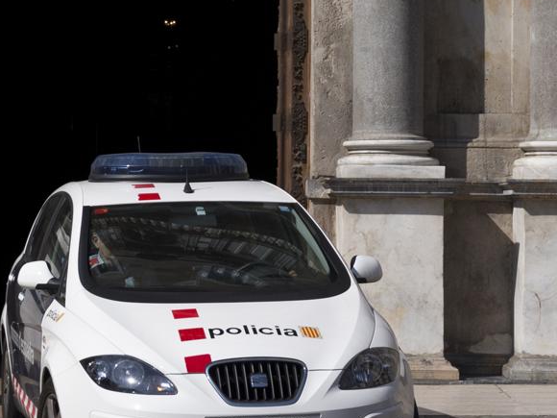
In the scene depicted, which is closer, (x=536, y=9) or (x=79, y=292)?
(x=79, y=292)

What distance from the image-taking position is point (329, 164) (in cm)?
1354

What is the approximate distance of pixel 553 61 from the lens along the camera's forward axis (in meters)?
13.3

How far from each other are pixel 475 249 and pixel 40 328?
590cm

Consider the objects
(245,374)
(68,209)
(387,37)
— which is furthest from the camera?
(387,37)

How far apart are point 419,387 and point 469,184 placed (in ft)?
6.23

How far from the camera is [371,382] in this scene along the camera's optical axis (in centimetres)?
760

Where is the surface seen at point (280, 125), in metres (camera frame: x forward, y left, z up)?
(14.18, -0.02, 0.78)

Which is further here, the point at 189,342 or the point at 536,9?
the point at 536,9

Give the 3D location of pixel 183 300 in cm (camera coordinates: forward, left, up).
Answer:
(792, 50, -48)

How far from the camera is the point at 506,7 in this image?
1366 centimetres

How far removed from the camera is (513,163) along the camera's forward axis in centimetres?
1350

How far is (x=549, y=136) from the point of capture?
13.3m

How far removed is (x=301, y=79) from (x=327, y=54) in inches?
19.5

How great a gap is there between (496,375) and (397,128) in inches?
92.2

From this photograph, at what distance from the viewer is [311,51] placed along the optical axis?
13.6 metres

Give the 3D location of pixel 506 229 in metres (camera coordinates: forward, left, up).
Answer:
(13.40, -2.00, -0.18)

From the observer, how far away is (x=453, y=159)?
13.5 meters

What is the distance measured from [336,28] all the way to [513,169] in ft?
6.57

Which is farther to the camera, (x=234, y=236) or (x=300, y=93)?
(x=300, y=93)

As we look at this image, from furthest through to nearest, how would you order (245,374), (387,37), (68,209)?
(387,37), (68,209), (245,374)

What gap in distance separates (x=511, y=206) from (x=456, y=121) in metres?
0.91

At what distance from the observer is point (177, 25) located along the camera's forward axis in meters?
29.8
